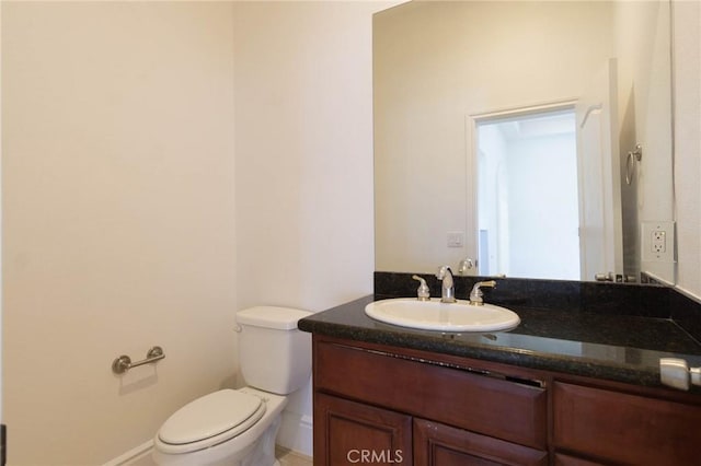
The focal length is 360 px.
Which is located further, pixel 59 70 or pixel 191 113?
pixel 191 113

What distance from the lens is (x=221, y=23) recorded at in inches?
79.7

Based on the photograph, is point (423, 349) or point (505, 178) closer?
point (423, 349)

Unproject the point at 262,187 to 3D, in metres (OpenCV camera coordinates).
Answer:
(-0.48, -0.25, 1.99)

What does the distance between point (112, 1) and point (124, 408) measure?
1.73 m

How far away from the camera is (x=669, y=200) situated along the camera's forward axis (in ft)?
3.43

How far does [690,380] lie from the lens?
2.29 ft

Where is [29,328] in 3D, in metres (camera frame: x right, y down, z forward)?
(-1.14, 0.34, 1.29)

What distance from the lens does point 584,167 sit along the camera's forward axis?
4.24 feet

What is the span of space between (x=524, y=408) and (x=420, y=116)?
1.22 m

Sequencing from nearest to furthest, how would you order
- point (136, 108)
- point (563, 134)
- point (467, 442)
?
point (467, 442), point (563, 134), point (136, 108)

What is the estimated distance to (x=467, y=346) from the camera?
919 millimetres

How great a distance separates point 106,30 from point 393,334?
167 cm

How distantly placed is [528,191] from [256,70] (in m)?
1.54

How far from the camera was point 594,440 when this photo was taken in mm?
812

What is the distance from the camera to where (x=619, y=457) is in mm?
790

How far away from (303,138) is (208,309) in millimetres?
1039

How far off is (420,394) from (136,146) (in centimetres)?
154

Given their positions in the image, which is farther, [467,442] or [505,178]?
[505,178]

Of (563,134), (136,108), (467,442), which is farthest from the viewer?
(136,108)

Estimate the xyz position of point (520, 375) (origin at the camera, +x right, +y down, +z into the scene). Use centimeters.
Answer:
(42, 35, 88)

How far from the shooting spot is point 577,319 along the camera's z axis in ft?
3.80

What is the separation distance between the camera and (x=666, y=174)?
3.47ft
